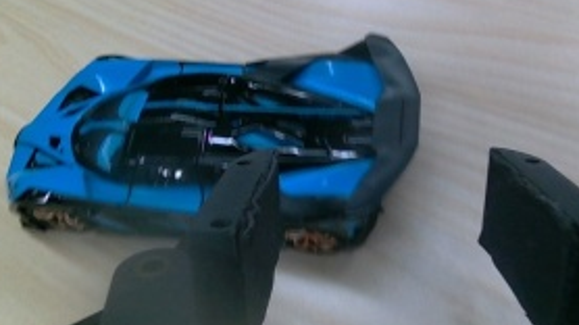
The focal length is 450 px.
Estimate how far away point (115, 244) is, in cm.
16.0
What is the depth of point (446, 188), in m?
0.156
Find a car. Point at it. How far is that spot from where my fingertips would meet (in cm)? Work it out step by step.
Where the fingertips would meet: at (378, 182), depth ≈ 11.2 cm
Car: at (128, 148), depth ≈ 15.5 cm
Forward = object depth - fingertip depth = 15.5 - 11.2 = 4.3 cm
Right of the fingertips ≈ -8.3 cm
Down from the fingertips ≈ -0.9 cm
Distance = √(forward² + right² + down²) = √(4.3² + (-8.3)² + (-0.9)²) = 9.4 cm
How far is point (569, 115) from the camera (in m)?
0.165
